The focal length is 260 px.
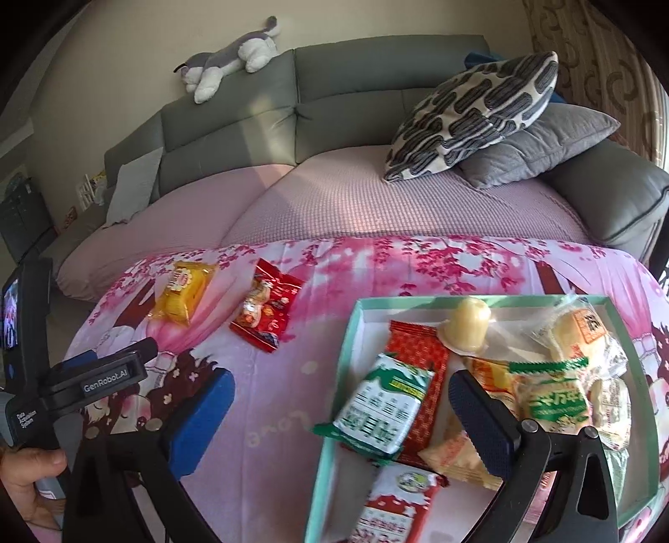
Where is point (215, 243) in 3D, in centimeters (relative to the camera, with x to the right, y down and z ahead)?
(-26.4, -11.0, 50.0)

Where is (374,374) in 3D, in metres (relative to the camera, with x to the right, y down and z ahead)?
(0.023, 0.051, 0.159)

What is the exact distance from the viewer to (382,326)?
0.761 ft

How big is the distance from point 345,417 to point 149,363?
0.262 metres

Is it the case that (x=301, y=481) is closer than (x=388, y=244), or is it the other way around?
(x=301, y=481)

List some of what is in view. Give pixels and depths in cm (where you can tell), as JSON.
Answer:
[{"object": "red snack packet", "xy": [266, 306], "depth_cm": 25.3}, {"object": "green-and-white packet", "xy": [382, 412], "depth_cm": 14.0}, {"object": "pale jelly cup", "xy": [468, 324], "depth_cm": 18.4}, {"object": "yellow snack packet", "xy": [182, 291], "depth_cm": 27.7}, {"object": "mint-green box", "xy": [340, 376], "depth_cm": 18.2}, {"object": "plush dog", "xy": [234, 59]}]

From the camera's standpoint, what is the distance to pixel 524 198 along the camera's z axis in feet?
1.156

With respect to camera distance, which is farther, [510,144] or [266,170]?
[266,170]

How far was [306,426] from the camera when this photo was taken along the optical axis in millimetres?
181

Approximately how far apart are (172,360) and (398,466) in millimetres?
261

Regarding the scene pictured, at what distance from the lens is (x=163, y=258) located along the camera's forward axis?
43.6 cm

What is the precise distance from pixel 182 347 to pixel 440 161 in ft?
1.622

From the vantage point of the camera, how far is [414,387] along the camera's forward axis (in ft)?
0.496

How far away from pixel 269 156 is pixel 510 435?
39.46 inches

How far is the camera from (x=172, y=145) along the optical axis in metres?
0.931

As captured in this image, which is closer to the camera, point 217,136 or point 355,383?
point 355,383

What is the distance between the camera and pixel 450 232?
0.343 m

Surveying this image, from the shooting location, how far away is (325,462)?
0.139 metres
